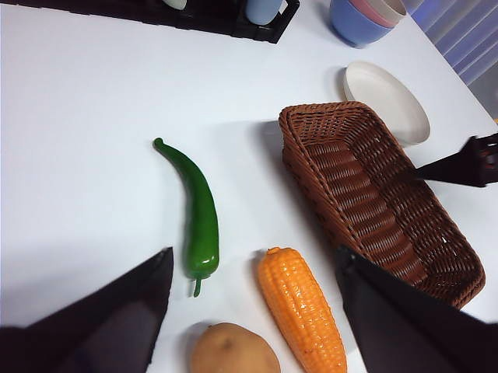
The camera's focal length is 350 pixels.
To make the green cucumber near (203, 218) bump the orange corn near (303, 311) by a sideways shove, should the shove go leftward or rightward, as the camera sees it?
rightward
Would a block dropped immediately to the image-left of the green cucumber near (203, 218) crowd the space between the green cucumber near (203, 218) and the orange corn near (303, 311)?
no
If y coordinates were measured upward from the bottom edge of the photo, which of the tan potato near (234, 350) or the green cucumber near (203, 218) would have the larger y?
the green cucumber
If the photo were read like a map with north at the top, which of the green cucumber near (203, 218) or the orange corn near (303, 311) would be further north?
the green cucumber
